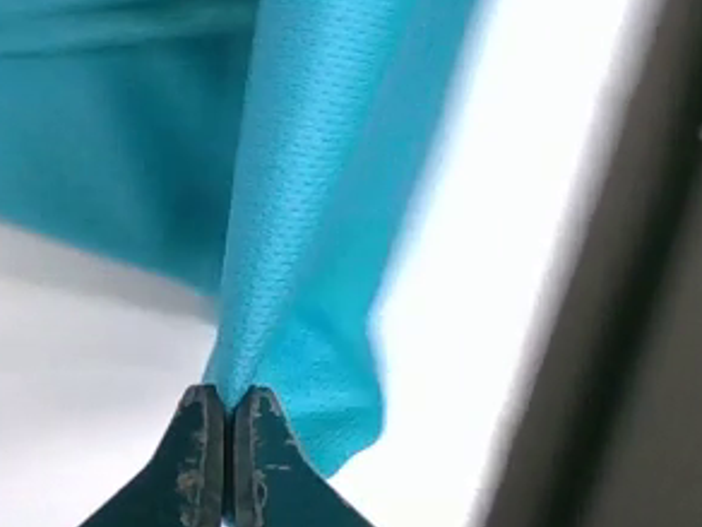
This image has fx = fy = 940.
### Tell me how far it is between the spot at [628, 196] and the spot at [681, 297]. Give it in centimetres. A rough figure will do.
4

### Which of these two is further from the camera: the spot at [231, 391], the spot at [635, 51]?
spot at [635, 51]

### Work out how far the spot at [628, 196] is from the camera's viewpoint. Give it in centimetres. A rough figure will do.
29

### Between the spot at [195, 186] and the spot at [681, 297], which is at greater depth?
spot at [681, 297]

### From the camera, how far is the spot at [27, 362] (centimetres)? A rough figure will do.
27

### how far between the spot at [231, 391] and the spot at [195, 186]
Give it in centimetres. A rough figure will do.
13

